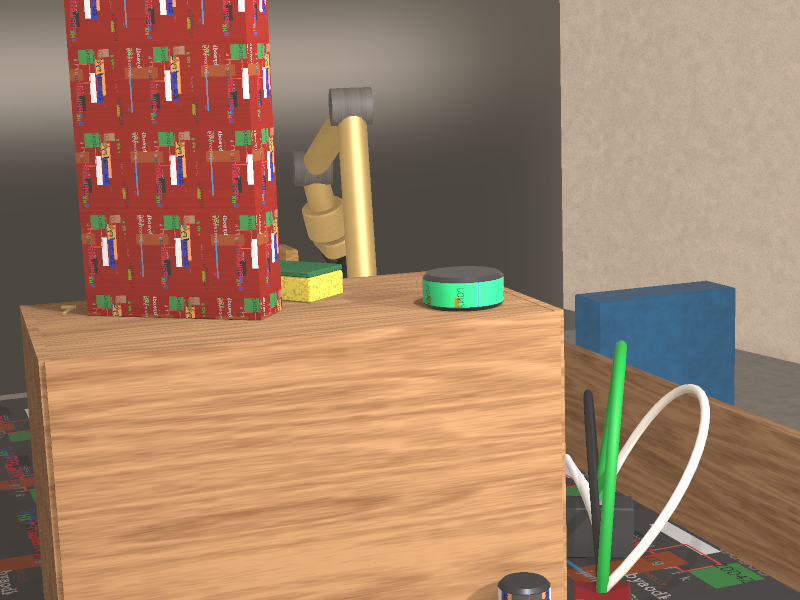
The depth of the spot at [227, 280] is 1.38 metres.
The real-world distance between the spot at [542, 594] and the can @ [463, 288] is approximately 0.32 metres.
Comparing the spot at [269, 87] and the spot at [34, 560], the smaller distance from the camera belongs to the spot at [269, 87].
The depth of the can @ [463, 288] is 1.39 metres.
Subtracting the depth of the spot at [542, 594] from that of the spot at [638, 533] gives 0.52 metres.
